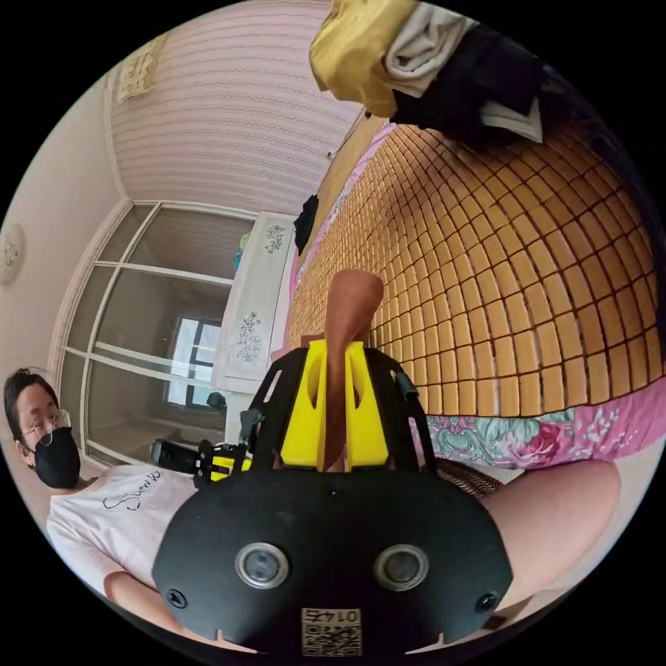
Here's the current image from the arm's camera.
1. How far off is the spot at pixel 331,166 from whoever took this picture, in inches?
51.0
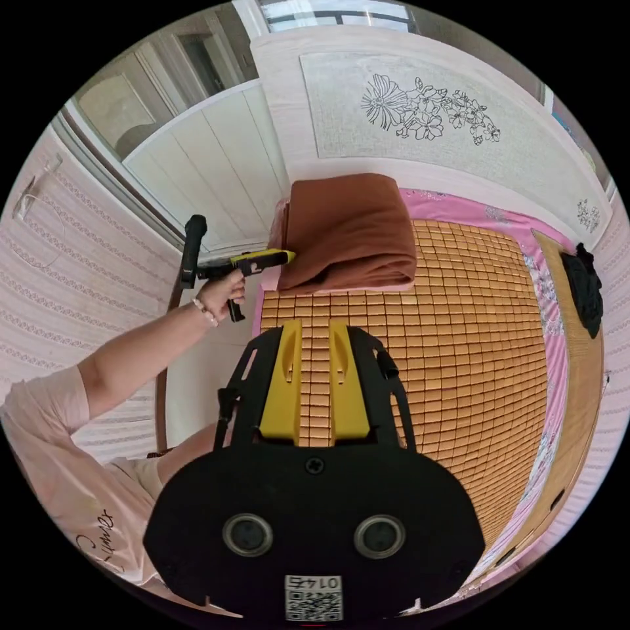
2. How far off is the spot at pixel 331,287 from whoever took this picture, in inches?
17.2
